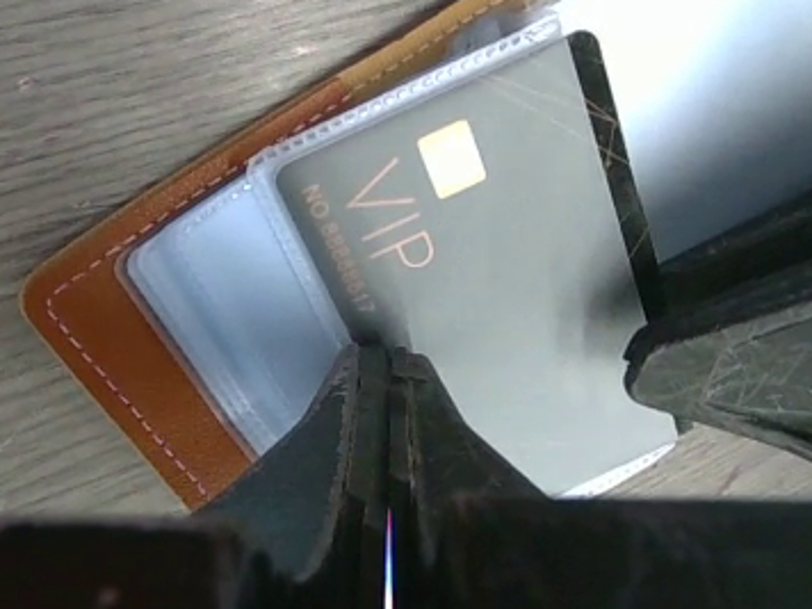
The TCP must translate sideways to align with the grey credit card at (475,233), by 1.5 cm to the right.
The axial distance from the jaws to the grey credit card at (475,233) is 1.4 cm.
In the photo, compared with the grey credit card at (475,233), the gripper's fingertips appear lower.
